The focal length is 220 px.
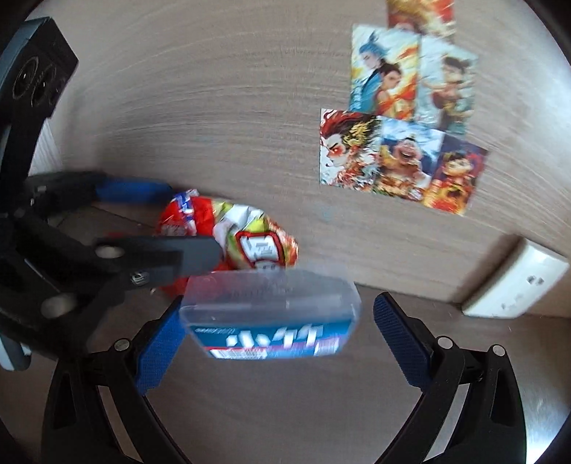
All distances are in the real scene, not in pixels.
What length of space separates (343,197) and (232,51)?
9.4 cm

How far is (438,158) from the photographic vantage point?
3.22 inches

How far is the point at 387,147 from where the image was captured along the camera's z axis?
0.293ft

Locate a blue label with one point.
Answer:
[271, 340]

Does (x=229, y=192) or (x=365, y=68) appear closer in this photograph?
(x=365, y=68)

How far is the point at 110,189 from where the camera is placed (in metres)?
0.107

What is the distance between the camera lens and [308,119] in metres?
0.092

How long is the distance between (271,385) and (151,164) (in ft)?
0.574

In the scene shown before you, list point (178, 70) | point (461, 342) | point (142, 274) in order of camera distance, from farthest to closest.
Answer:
point (461, 342), point (178, 70), point (142, 274)

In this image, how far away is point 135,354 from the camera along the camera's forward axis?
58mm

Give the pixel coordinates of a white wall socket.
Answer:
(517, 283)

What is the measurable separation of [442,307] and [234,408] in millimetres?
169

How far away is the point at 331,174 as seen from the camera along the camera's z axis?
10.9 cm

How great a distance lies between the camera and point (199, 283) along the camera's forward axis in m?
0.104

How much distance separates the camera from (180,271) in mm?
78

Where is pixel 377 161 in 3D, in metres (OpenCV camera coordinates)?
(0.043, -0.033, 0.096)

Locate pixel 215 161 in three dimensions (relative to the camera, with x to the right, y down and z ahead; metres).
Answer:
(-0.042, -0.043, 0.125)
